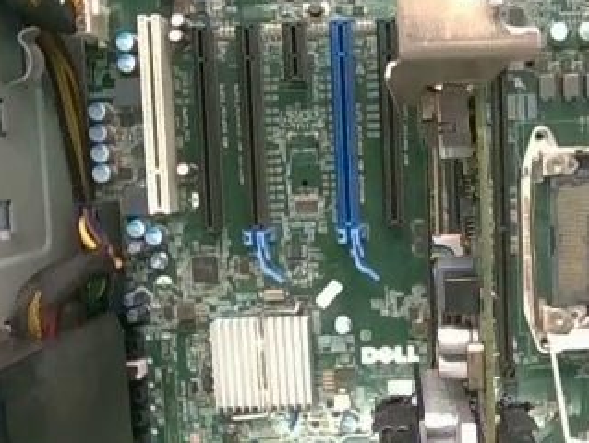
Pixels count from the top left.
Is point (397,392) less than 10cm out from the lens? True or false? False.
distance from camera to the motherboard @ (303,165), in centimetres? 32.9cm.
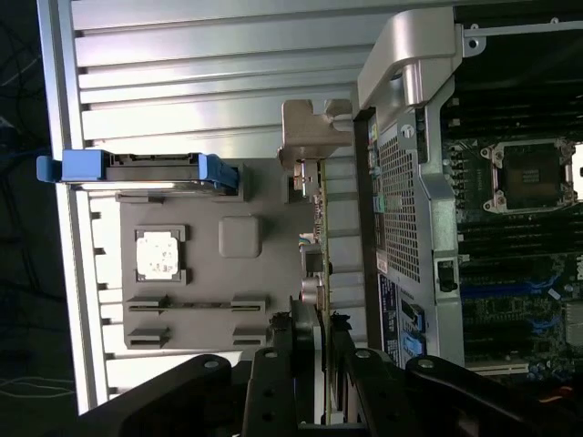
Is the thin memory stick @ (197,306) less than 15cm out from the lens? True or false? False.
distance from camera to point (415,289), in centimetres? 26.1cm.
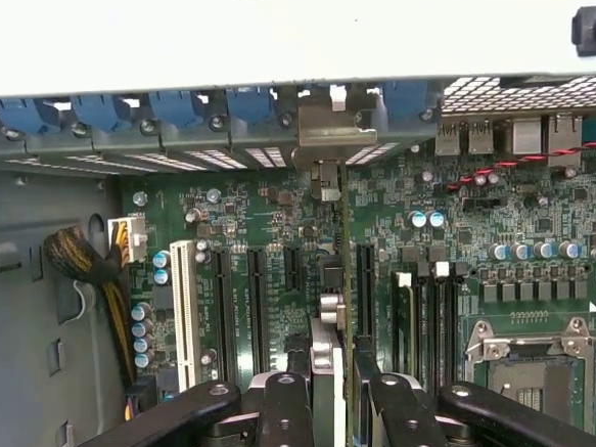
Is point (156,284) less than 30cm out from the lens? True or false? True.
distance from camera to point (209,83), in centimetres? 7.7cm.
